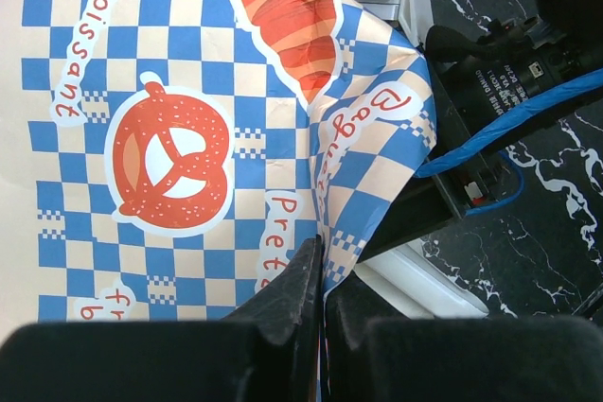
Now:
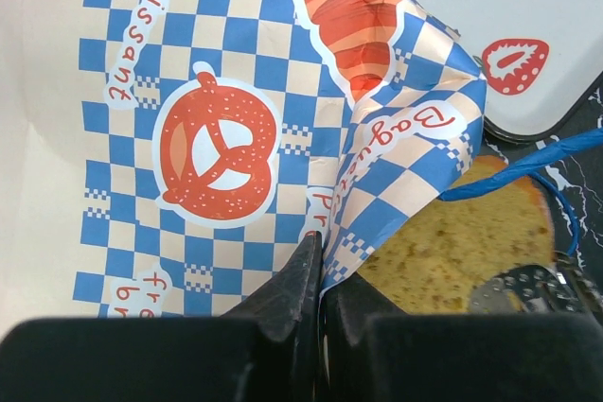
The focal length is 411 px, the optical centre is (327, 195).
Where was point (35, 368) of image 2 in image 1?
on the gripper
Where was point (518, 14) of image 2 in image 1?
out of view
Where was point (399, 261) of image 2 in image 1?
hidden
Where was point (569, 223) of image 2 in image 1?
hidden
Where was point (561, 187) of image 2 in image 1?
hidden
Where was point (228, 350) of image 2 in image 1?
on the gripper
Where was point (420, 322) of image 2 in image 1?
on the gripper
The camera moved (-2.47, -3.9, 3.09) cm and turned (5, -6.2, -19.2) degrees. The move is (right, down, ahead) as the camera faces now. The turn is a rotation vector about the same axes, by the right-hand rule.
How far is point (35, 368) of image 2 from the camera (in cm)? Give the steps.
Match in image 1: it moves with the camera, so can't triangulate
Estimated depth ≈ 3.3 cm
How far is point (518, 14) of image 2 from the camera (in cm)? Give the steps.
Match in image 1: out of view, so can't triangulate
Estimated depth ≈ 33.2 cm
